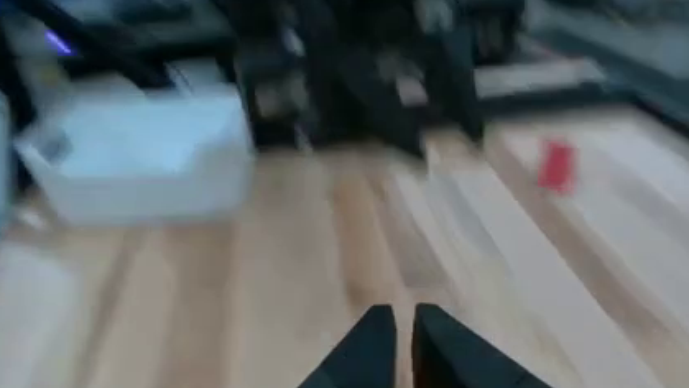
What's the distance from my viewpoint to pixel (457,78)? (Unit: inches)
=> 12.1 inches or so.
The white bin near (134,152) vs pixel (101,216), which is nearer the lens?
=> Going with pixel (101,216).
I want to know how far pixel (101,216) is from the white bin near (134,152). (Unit: inches)
=> I get 4.6 inches.
Say the depth of pixel (110,383). (Unit: inches)
=> I'd estimate 13.4 inches.
closer to camera: pixel (476,303) or pixel (176,50)?
=> Going with pixel (476,303).
What's the z-distance of pixel (263,254) from the camera? (Unit: inches)
=> Roughly 18.1 inches.
what's the real distance pixel (457,78) to pixel (476,303)
(Unit: inches)
=> They're about 6.5 inches apart.
